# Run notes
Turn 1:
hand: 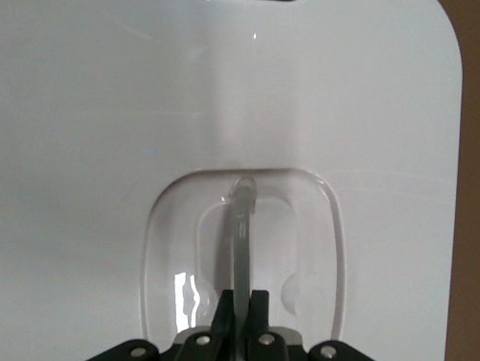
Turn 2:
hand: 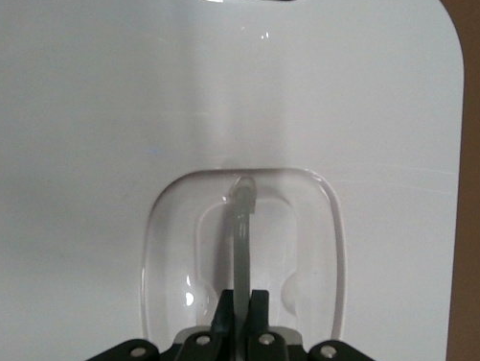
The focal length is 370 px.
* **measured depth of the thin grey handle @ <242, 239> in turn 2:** 6.9 inches
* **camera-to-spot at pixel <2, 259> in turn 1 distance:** 7.6 inches
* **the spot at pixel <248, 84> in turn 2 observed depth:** 6.9 inches
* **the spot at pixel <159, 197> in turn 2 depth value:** 7.4 inches
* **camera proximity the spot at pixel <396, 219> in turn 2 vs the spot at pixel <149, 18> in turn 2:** the spot at pixel <149, 18> in turn 2
